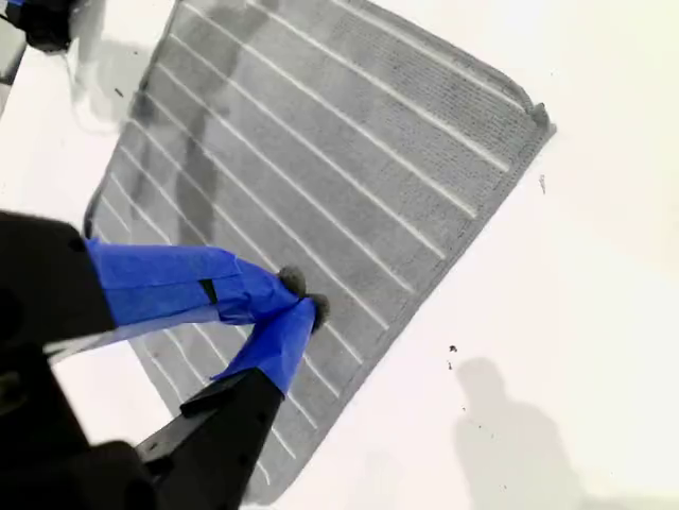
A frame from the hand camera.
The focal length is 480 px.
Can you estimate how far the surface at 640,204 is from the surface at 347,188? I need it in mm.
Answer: 142
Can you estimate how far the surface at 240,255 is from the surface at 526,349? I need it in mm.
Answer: 186
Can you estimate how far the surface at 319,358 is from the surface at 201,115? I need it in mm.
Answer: 198
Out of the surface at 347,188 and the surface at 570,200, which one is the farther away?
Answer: surface at 347,188
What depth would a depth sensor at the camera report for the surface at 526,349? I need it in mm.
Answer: 213
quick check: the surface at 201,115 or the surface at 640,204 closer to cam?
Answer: surface at 640,204
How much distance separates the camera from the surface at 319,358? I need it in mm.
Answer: 276
